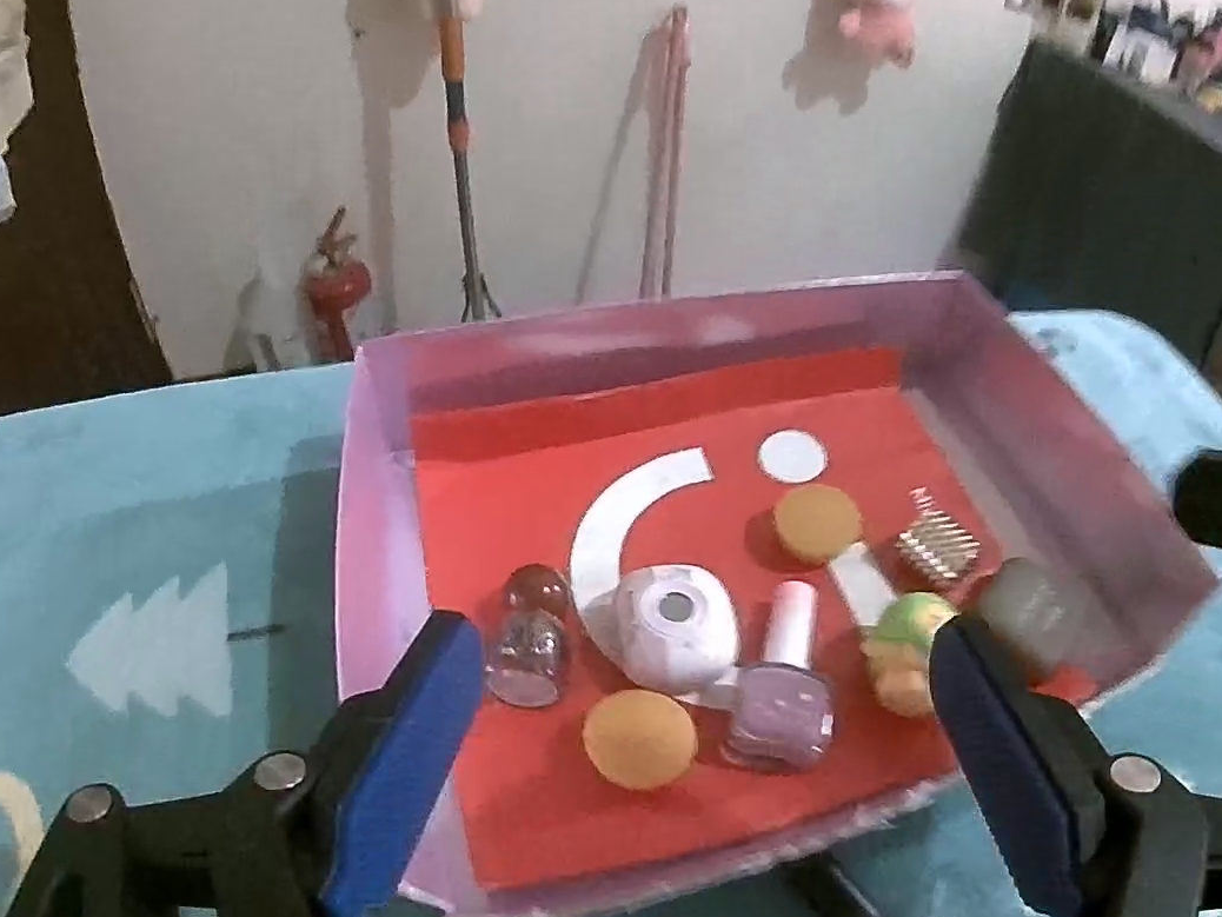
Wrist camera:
will need to grip the white round gadget @ column 679, row 630, how wide is it
Measure in cm.
=> The real-world width of the white round gadget @ column 679, row 630 is close to 4.3 centimeters.
Depth estimate for the white round gadget @ column 679, row 630, please. Measure in cm.
=> The distance between the lens and the white round gadget @ column 679, row 630 is 25.2 centimeters.
